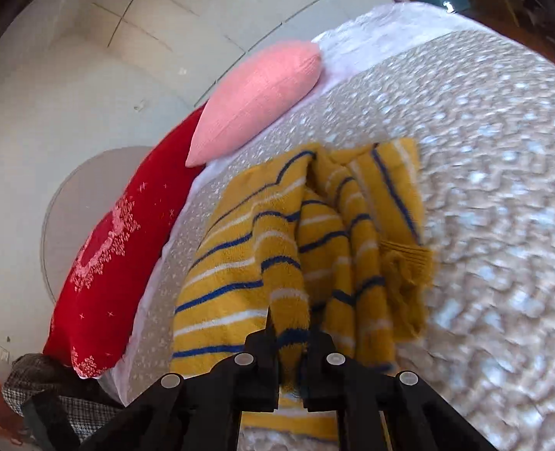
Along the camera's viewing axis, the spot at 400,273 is 12 cm out.
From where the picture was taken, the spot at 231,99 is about 46 cm away.
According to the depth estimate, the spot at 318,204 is 16 cm from the camera.
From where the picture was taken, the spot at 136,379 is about 35 cm away.
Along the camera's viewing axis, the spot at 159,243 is 64 cm out.
